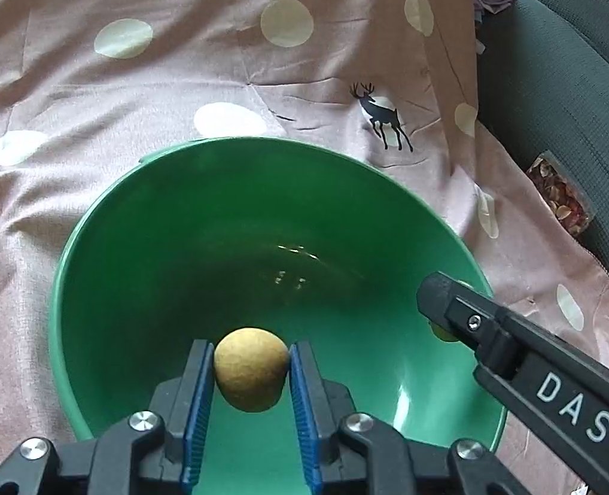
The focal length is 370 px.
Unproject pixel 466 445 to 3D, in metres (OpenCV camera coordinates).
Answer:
(0.039, 0.044, 0.069)

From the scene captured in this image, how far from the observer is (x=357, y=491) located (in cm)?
6.6

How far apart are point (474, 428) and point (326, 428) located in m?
0.11

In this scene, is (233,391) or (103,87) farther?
(103,87)

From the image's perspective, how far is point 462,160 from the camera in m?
0.47

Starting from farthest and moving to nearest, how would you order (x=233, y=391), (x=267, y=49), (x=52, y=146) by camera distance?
1. (x=267, y=49)
2. (x=52, y=146)
3. (x=233, y=391)

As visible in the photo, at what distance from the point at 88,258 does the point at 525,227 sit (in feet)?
1.72

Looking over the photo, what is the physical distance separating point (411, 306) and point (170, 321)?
0.462ft

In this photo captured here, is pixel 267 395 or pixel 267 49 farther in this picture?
pixel 267 49

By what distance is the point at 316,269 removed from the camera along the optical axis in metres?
0.24

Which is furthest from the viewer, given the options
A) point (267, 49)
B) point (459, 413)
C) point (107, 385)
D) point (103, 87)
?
point (267, 49)

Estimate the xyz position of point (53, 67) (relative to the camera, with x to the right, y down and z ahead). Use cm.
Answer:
(-25.3, -19.4, 28.3)

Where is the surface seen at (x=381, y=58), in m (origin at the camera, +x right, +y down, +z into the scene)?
(0.107, -0.244, 0.426)

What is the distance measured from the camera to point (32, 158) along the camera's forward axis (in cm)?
21.4

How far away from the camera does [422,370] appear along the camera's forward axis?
0.20 metres

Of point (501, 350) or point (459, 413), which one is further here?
point (459, 413)

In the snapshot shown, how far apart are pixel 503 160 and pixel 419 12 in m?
0.25

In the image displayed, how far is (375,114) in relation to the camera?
1.347 ft

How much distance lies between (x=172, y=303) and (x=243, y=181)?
0.261 ft

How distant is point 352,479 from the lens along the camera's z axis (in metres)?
0.07

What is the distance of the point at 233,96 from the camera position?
1.175 feet

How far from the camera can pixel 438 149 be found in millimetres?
445

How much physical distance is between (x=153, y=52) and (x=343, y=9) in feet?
0.80
